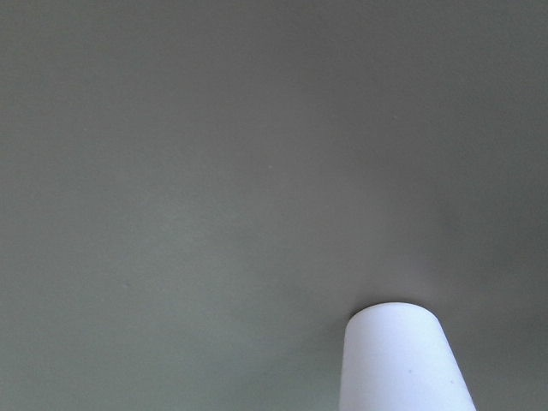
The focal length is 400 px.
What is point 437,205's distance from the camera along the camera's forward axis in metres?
0.19

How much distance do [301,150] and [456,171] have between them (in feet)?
0.23

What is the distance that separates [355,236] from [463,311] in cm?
9.4

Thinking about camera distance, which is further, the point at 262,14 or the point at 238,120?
the point at 238,120

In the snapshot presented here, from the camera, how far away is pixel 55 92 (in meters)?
0.17

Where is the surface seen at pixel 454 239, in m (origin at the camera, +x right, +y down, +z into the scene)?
(0.093, 0.016, 0.205)

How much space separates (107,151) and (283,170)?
0.08 metres

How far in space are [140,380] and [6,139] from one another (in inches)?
9.09

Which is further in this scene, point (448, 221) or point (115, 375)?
point (115, 375)

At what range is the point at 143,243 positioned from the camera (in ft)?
0.73

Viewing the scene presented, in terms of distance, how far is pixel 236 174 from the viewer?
0.19 meters

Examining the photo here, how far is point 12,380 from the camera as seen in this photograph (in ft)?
1.14

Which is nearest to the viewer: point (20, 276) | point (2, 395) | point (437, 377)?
point (437, 377)

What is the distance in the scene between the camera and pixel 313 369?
0.30 meters

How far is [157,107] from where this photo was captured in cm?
16.8

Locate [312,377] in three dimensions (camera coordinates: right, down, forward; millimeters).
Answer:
(29, 131, 309)

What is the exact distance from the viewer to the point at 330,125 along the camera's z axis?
0.17 m

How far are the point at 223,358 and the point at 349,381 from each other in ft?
0.40

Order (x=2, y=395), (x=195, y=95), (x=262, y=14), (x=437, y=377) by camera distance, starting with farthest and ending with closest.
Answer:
1. (x=2, y=395)
2. (x=437, y=377)
3. (x=195, y=95)
4. (x=262, y=14)

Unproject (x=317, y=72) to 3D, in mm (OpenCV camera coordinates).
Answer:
(17, -52, 154)

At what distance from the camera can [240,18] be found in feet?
0.47

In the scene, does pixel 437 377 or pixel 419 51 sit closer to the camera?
pixel 419 51

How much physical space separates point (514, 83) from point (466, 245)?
88 millimetres
